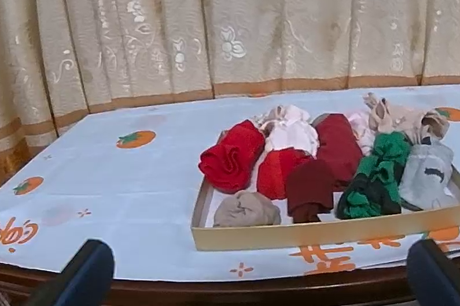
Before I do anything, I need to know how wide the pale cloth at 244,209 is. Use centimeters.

Best guess: 3.6 centimeters.

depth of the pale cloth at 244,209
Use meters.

0.334 meters, roughly.

